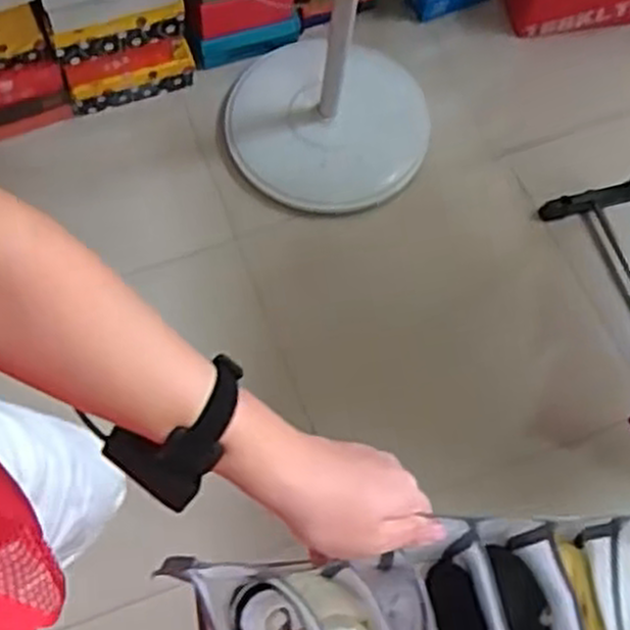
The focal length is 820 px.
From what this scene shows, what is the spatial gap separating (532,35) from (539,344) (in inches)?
28.69

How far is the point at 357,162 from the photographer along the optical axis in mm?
1669

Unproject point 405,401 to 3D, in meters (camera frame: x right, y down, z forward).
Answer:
(0.173, 0.168, 1.666)

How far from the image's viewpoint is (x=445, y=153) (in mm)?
1788

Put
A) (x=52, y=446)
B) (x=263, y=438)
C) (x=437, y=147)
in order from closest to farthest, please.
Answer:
(x=263, y=438)
(x=52, y=446)
(x=437, y=147)

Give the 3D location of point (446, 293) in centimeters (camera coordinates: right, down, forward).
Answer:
(26.2, -4.9, 171.2)

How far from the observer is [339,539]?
532mm

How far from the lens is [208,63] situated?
5.820 feet

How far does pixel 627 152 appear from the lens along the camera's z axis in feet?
5.67

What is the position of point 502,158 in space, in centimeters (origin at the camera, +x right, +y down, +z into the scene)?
(39.1, -33.6, 177.0)

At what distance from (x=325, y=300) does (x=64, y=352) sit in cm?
124.3

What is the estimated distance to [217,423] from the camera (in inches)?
19.73

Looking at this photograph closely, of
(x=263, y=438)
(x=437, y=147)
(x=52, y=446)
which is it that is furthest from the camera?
(x=437, y=147)

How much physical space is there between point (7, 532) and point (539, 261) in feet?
4.33

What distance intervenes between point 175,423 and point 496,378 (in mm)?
1237

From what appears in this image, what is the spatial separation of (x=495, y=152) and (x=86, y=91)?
0.89 metres

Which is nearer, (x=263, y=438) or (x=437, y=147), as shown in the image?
(x=263, y=438)

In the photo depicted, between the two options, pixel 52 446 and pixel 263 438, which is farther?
pixel 52 446

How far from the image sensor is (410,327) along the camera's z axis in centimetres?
170.8

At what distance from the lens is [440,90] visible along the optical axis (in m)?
1.85

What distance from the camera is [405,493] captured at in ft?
1.82

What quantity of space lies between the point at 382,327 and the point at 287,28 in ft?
2.24
